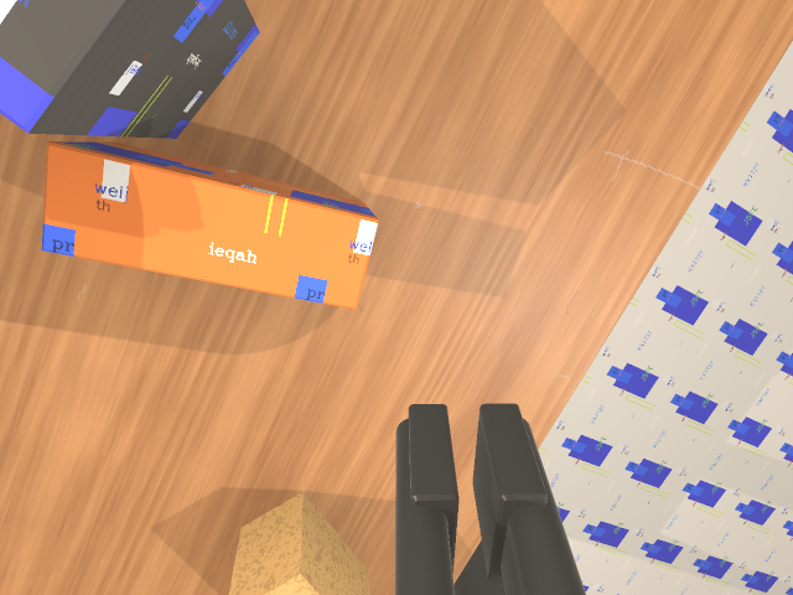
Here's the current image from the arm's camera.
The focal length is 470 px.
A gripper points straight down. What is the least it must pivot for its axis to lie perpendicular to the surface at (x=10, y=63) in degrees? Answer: 0
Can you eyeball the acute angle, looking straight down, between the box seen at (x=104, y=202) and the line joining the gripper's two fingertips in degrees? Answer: 15
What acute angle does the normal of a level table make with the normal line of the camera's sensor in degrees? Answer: 21
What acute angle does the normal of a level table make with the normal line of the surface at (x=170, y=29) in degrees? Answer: 90
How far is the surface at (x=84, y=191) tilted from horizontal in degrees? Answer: 0
